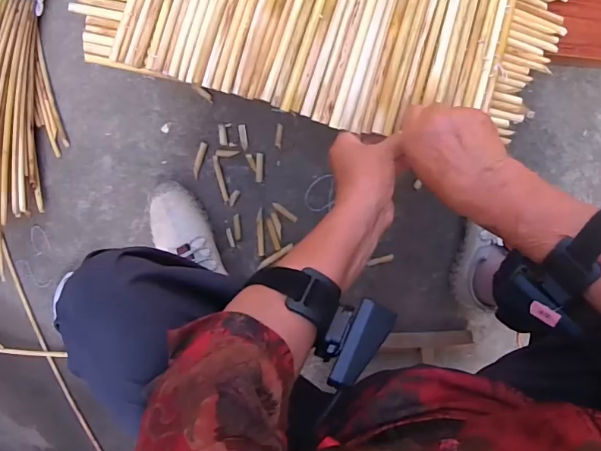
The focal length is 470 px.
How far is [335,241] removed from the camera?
13.87 inches

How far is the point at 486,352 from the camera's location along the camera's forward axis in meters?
0.763

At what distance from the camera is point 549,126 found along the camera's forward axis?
652 mm

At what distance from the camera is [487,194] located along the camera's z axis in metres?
0.323

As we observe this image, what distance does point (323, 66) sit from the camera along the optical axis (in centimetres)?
42.2

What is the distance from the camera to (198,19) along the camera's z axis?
406mm

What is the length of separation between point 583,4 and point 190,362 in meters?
0.535

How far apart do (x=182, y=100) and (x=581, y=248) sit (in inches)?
21.49

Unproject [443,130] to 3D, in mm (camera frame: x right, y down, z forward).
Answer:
(110, -72, 344)

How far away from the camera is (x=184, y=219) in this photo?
2.085 feet

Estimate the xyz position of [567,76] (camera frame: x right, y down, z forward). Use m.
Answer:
(0.433, -0.236, 0.645)

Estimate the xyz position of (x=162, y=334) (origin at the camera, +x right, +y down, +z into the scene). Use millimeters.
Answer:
(-89, 70, 282)

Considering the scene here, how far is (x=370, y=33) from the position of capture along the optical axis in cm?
41.3

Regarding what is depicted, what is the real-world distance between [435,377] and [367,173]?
0.187 m

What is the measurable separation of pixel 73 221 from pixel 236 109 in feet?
1.075

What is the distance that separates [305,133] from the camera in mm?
656
